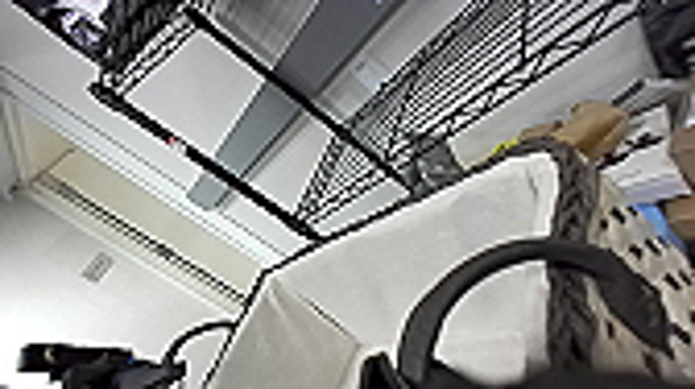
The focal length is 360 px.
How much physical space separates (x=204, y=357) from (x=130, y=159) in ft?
6.18

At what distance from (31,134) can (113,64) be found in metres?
1.75

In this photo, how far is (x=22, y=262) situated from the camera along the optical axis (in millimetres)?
2276

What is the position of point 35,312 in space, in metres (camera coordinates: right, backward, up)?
(-1.899, -2.253, -0.721)

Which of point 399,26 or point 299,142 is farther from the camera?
point 299,142

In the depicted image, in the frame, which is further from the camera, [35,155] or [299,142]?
[35,155]

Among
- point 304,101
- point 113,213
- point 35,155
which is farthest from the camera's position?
point 113,213

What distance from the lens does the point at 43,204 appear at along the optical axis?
2.40 metres

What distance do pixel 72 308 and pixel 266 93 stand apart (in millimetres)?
2290

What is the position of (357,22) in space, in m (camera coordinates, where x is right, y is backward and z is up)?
(0.043, -0.765, 0.371)

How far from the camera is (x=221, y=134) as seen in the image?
1.23m

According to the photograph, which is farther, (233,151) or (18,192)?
(18,192)

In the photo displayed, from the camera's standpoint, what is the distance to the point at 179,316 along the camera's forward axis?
2.68 metres

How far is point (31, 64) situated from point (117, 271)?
5.340 feet

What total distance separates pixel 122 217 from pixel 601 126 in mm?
2762

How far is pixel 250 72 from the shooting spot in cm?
100.1

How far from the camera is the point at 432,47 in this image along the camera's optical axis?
30.43 inches

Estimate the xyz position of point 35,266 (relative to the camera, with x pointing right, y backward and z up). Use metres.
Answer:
(-1.943, -2.307, -0.445)

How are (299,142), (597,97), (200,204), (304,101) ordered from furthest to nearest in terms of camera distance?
(200,204)
(299,142)
(304,101)
(597,97)

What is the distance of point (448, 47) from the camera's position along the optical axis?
0.77 meters

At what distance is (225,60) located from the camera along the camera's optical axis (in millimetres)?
998

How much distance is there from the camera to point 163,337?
2594 mm

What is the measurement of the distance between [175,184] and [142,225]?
48.07 inches
